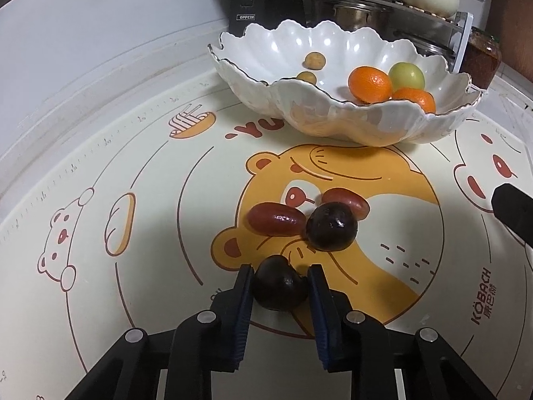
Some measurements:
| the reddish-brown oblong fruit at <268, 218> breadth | 0.8 inches. |
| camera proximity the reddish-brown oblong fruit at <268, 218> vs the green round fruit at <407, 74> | The reddish-brown oblong fruit. |
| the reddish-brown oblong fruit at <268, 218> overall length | 1.3 inches. |
